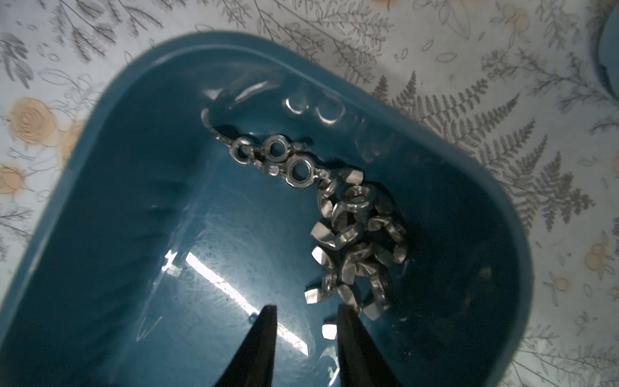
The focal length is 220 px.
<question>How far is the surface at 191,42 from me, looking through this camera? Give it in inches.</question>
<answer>The depth is 2.7 in.</answer>
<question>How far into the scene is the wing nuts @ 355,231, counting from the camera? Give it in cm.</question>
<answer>That's 12.1 cm.</answer>
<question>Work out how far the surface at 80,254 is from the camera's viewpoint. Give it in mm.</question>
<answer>Looks like 86 mm.</answer>
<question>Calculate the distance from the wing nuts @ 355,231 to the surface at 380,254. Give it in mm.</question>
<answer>approx 23 mm</answer>
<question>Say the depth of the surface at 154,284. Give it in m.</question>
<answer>Close to 0.136 m.</answer>
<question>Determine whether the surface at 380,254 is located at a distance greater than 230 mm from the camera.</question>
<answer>No</answer>
